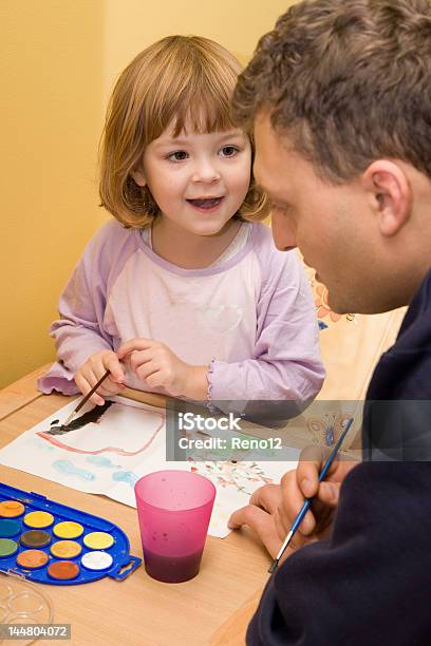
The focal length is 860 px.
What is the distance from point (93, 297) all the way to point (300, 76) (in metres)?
0.77

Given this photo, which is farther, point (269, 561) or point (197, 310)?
point (197, 310)

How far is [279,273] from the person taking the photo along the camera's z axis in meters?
1.49

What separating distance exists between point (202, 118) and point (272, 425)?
1.61 ft

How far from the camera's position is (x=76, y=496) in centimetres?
110

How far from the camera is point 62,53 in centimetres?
171

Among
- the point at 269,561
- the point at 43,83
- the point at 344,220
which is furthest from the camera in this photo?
the point at 43,83

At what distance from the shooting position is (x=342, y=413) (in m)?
1.62

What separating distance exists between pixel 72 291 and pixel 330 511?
2.41 ft

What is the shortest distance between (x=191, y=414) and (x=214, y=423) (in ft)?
0.16

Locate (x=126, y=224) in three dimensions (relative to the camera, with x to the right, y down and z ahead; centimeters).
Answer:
(-16, -17, 151)

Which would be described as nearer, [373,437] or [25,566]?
[373,437]

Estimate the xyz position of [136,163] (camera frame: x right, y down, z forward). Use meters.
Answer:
(-0.13, -0.27, 1.44)

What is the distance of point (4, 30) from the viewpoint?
1561 millimetres

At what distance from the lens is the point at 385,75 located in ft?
2.61

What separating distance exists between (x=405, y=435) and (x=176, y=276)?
0.84m

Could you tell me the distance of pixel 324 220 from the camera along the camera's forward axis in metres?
0.88

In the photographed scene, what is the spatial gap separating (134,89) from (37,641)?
855 millimetres

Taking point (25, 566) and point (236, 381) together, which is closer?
point (25, 566)

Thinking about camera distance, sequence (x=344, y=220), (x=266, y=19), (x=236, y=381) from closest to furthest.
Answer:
(x=344, y=220), (x=236, y=381), (x=266, y=19)

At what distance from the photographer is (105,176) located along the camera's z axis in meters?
1.51

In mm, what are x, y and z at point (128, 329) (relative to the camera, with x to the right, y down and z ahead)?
(-154, 12, 1522)

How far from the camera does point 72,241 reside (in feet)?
6.16
